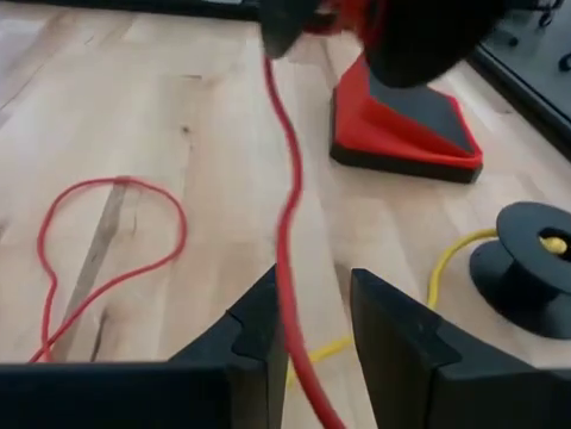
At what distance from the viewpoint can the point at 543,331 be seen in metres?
0.195

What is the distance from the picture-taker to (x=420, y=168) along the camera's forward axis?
279mm

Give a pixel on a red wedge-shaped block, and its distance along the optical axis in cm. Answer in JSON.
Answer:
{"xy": [403, 125], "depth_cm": 26.8}

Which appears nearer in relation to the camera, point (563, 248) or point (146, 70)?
point (563, 248)

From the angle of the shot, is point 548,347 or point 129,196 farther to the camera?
point 129,196

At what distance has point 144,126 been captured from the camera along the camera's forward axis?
294mm

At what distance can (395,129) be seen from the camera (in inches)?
10.63

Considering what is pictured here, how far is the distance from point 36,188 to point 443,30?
0.240m

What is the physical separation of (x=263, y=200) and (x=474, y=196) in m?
0.153

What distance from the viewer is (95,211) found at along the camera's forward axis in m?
0.224

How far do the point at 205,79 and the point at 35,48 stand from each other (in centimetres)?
17.2

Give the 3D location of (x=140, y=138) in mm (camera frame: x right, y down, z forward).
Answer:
(-106, -55, 282)

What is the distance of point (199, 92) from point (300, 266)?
0.684 ft

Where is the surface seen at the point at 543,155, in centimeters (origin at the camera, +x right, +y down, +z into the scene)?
(22.2, -5.1, 32.9)

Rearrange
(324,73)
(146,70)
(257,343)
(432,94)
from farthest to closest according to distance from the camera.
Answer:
(324,73), (146,70), (432,94), (257,343)

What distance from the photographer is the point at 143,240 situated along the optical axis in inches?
8.35

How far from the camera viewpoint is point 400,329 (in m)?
0.071

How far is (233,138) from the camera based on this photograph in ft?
0.968
